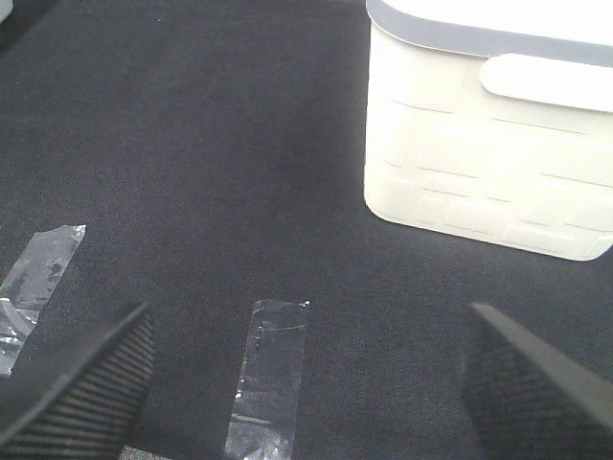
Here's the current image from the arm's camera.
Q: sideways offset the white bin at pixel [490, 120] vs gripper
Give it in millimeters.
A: right by 121
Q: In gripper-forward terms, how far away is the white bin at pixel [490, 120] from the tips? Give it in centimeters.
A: 20.3
